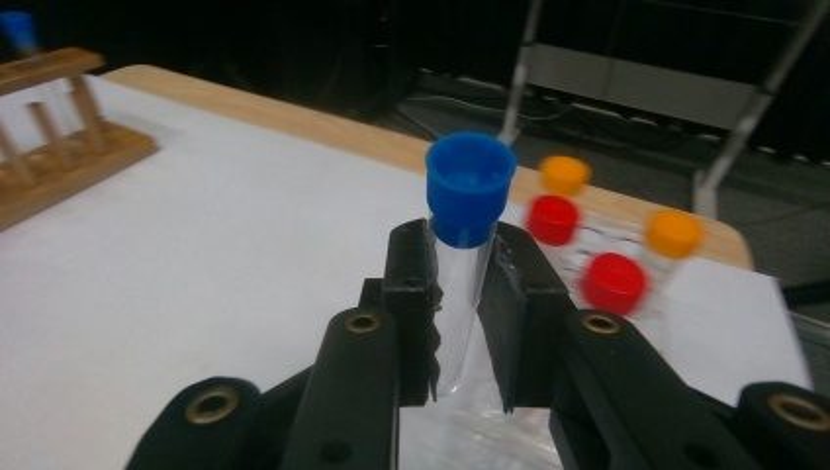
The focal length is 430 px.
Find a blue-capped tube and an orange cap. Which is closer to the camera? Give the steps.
Blue-capped tube: at (470, 161), depth ≈ 6.7 cm
Orange cap: at (566, 171), depth ≈ 19.9 cm
Comparison: 6.7 < 19.9
Closer to the camera: blue-capped tube
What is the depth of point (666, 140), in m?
1.85
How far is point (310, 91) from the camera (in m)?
1.56
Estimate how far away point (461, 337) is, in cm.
8.8
